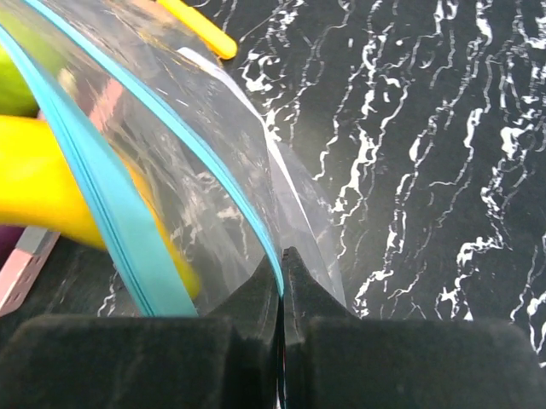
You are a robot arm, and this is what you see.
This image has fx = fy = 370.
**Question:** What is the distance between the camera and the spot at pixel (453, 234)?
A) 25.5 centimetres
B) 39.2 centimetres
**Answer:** B

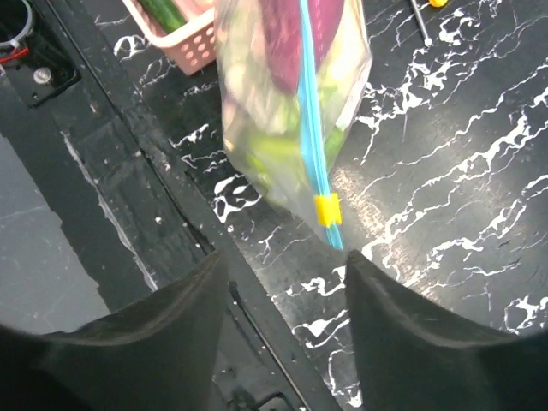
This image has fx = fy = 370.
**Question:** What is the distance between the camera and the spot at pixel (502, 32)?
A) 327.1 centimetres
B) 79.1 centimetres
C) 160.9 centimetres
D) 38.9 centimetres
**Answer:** D

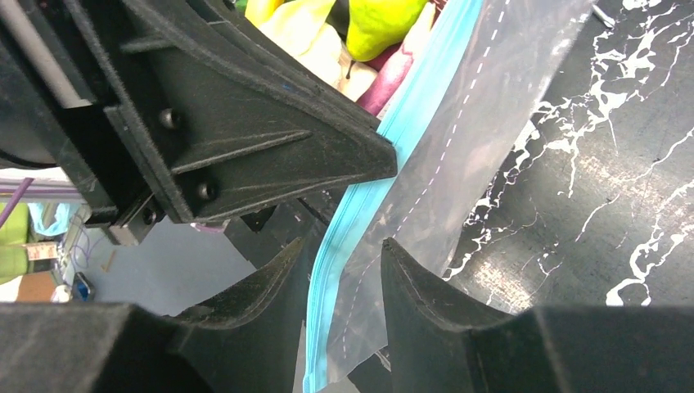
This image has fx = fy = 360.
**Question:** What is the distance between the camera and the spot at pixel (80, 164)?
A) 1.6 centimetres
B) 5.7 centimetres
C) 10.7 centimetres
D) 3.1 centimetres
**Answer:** C

